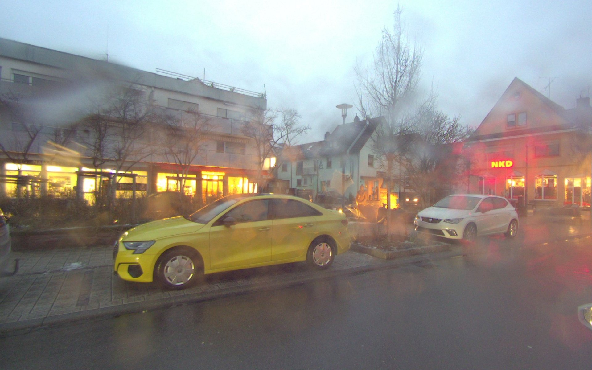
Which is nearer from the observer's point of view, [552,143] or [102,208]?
[102,208]

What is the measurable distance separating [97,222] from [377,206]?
1070 centimetres

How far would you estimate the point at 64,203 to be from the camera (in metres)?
9.01

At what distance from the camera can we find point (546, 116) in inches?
1162

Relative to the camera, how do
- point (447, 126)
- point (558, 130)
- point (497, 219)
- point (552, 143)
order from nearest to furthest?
point (497, 219) < point (447, 126) < point (558, 130) < point (552, 143)

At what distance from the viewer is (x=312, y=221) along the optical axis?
19.2ft

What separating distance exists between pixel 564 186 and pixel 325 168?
24.8 metres

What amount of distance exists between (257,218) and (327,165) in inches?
1410

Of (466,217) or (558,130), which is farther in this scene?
(558,130)

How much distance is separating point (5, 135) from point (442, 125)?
84.2ft

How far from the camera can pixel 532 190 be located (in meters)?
30.3

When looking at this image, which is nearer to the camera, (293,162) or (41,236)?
(41,236)

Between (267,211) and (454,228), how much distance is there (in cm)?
630

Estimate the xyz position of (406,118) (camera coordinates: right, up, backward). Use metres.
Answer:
(3.17, 1.93, -8.88)

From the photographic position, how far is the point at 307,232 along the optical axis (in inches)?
226

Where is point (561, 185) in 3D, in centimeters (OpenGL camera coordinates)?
(2475, 17, -2860)

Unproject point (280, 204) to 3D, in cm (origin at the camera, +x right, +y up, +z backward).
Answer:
(-32, -31, -558)

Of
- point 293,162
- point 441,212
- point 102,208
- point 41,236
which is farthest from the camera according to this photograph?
point 293,162

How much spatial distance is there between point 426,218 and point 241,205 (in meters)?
6.55

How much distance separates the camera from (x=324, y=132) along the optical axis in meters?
47.1

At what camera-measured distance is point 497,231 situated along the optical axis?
10.6m

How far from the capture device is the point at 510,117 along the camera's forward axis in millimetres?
31951

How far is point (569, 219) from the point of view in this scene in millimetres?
15161
